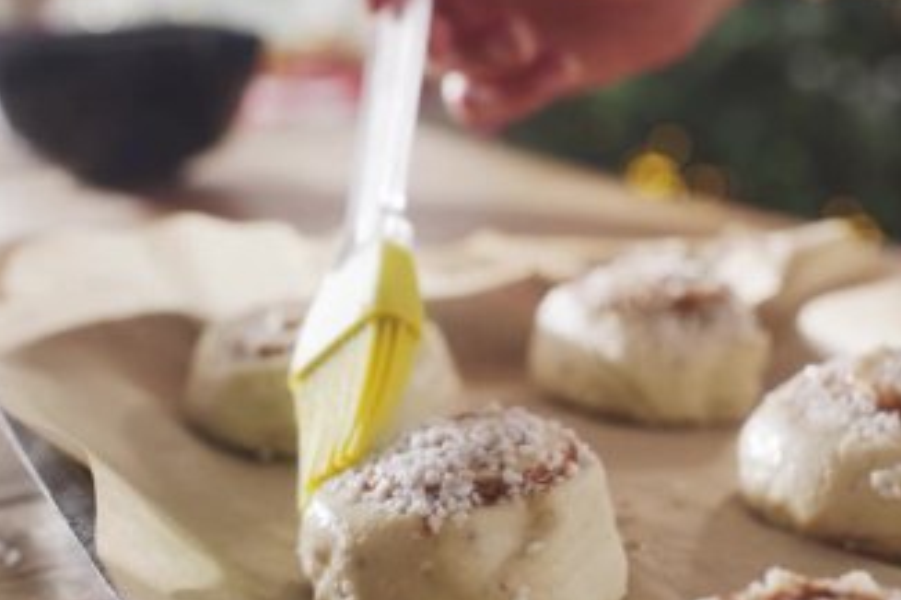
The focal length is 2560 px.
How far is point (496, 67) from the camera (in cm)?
85.2
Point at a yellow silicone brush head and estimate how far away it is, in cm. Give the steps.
Location: (355, 360)
Edges: (302, 504), (391, 241)
Apparent size = √((391 - 302)² + (504 - 241)²) = 278 px
True size ≈ 6.9 cm
Depth = focal length × true size / apparent size = 2560 × 6.9 / 278 = 63.5 cm
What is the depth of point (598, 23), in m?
0.855
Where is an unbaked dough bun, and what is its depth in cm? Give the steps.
Location: (465, 540)
Edges: (302, 562), (614, 518)
Apparent size = √((614 - 302)² + (562 - 518)²) = 315 px
True size ≈ 7.5 cm
Depth = focal length × true size / apparent size = 2560 × 7.5 / 315 = 61.0 cm
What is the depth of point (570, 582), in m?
0.604
